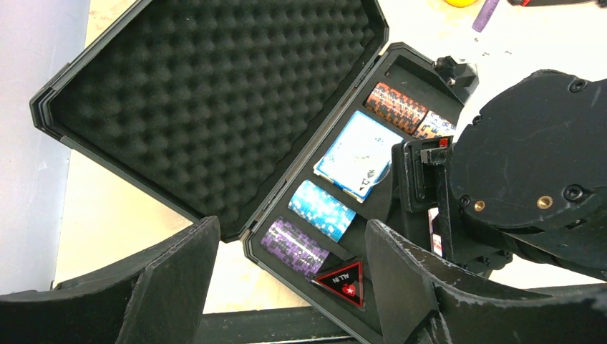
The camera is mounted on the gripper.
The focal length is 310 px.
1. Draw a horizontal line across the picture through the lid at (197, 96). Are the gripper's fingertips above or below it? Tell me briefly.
The gripper's fingertips appear below the lid at (197, 96) in the picture.
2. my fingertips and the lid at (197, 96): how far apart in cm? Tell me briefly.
My estimate: 20.0cm.
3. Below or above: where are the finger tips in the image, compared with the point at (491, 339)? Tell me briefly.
The finger tips appear above the point at (491, 339) in the image.
